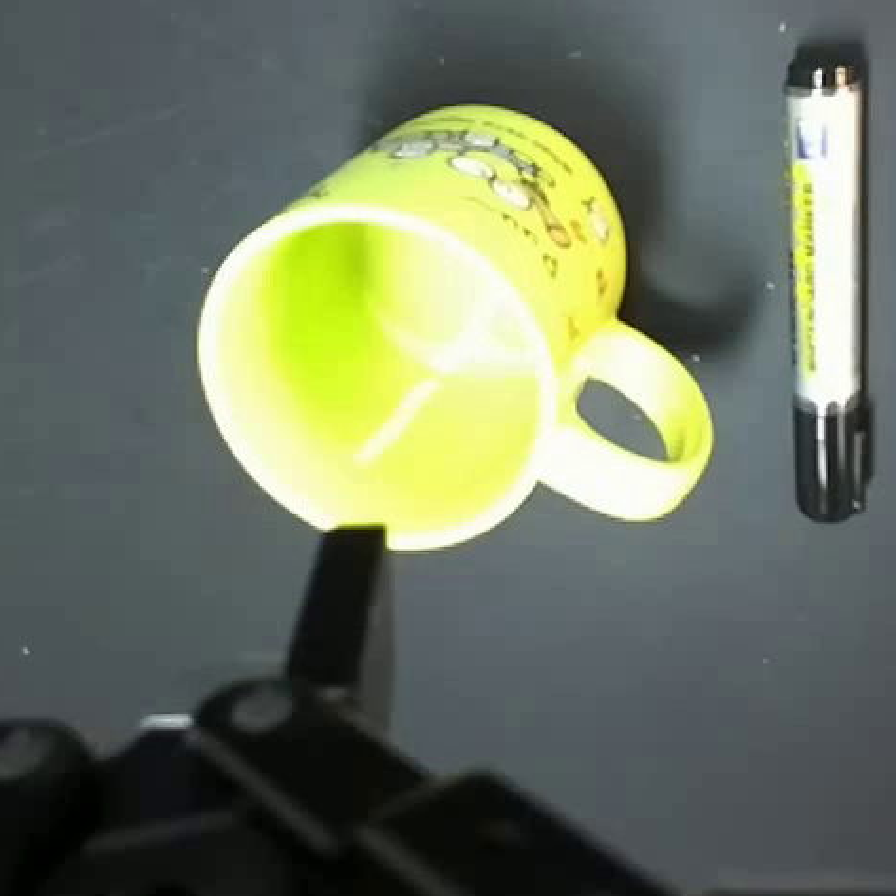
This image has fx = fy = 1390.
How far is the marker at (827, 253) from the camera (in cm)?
38.6
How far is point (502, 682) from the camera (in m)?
0.47
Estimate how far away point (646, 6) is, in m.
0.36
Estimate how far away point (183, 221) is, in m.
0.42
